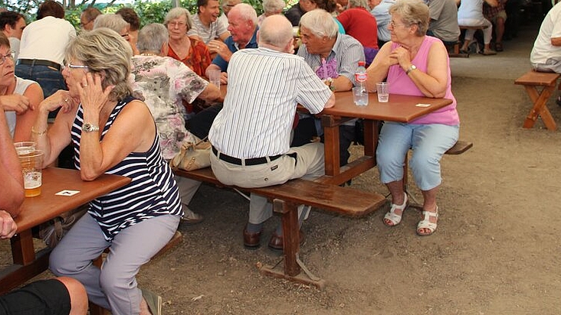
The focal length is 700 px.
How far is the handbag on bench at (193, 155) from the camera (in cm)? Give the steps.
Opposite edges: (170, 162), (210, 162)
True size ≈ 22.3 cm
Apparent size = 210 - 170 = 40 px
Depth = focal length × true size / apparent size = 700 × 22.3 / 40 = 390.2 cm
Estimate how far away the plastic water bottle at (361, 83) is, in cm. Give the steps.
Opposite edges: (358, 61), (362, 106)
True size ≈ 24.8 cm
Apparent size = √((362 - 358)² + (106 - 61)²) = 45 px
Depth = focal length × true size / apparent size = 700 × 24.8 / 45 = 385.8 cm
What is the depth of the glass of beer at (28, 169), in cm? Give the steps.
Opposite edges: (26, 141), (37, 196)
True size ≈ 19.5 cm
Apparent size = √((37 - 26)² + (196 - 141)²) = 56 px
Depth = focal length × true size / apparent size = 700 × 19.5 / 56 = 243.8 cm
